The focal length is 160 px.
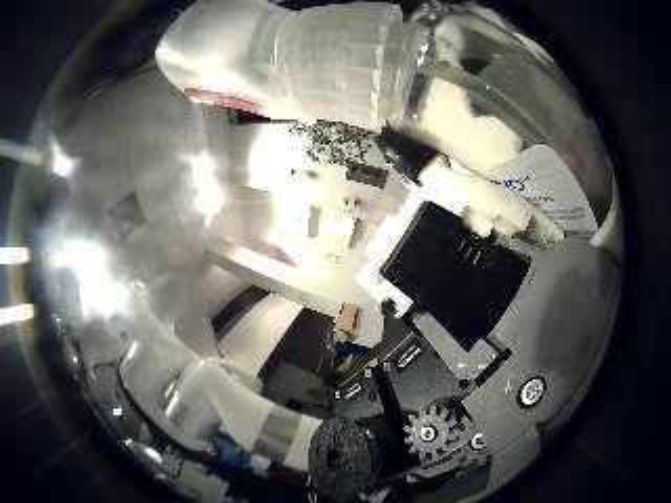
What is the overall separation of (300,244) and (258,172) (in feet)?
6.762

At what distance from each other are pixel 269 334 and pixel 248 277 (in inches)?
65.84

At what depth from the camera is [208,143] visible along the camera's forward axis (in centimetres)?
247.9

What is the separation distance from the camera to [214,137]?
2.537 m

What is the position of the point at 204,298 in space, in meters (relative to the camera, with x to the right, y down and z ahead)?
(-3.503, 1.444, 3.536)

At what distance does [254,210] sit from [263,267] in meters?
1.671

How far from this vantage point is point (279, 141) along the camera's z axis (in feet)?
9.245

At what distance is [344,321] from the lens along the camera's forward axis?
2427 mm

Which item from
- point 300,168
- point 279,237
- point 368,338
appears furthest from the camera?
point 279,237

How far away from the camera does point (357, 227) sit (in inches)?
149.22

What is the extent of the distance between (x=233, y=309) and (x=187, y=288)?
1.866 metres

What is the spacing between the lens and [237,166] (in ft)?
10.887

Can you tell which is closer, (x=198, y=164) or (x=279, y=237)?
(x=198, y=164)

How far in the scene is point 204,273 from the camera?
11.381 feet

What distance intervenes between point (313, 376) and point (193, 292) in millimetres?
3783

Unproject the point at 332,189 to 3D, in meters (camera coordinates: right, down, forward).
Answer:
(0.011, -1.149, 3.139)

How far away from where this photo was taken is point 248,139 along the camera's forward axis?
292.8 cm

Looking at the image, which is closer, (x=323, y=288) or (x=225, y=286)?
(x=323, y=288)

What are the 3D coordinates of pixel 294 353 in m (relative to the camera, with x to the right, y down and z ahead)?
(-1.036, 2.984, 3.886)

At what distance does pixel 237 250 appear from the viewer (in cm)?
364.5

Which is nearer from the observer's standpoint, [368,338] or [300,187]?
[368,338]

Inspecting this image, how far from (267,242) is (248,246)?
66.7 centimetres

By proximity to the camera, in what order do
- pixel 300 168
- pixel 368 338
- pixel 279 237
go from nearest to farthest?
pixel 368 338 → pixel 300 168 → pixel 279 237
